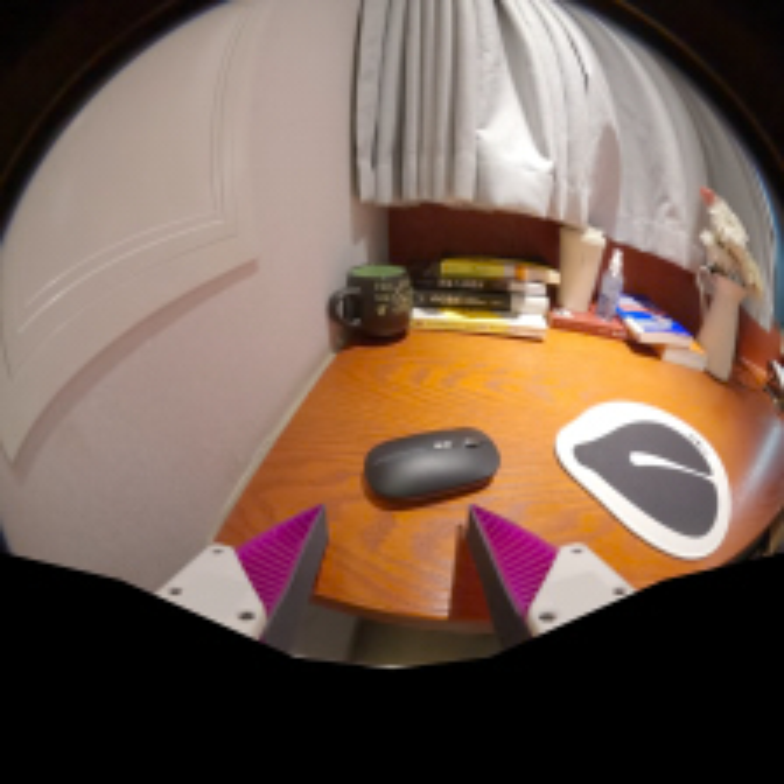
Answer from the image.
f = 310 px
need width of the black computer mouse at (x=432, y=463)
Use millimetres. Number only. 51
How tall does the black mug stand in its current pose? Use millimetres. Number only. 100
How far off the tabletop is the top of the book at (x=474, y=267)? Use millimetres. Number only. 98
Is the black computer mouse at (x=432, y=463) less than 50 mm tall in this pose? yes
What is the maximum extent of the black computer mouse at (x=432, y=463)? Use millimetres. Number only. 104
